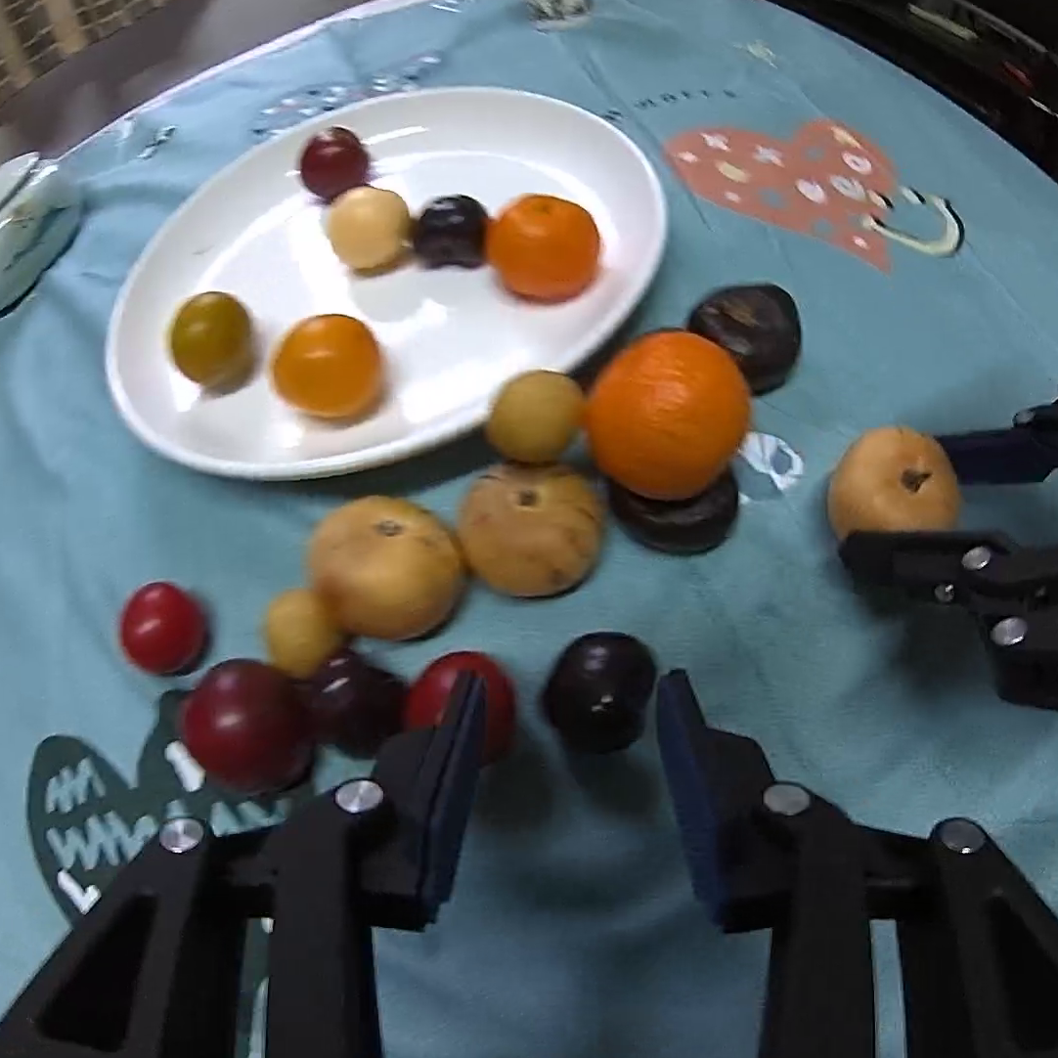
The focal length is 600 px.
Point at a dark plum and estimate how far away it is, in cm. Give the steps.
Location: (597, 690)
Edge pixels: (583, 753), (611, 632)
Span in pixels = sqrt((611 - 583)**2 + (753 - 632)**2) = 124 px
Actual span ~ 3.3 cm
Depth = focal length * actual span / span in pixels = 600 * 3.3 / 124 = 16.0 cm
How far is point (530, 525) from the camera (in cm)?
16.1
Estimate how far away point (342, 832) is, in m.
0.069
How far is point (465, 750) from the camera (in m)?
0.098
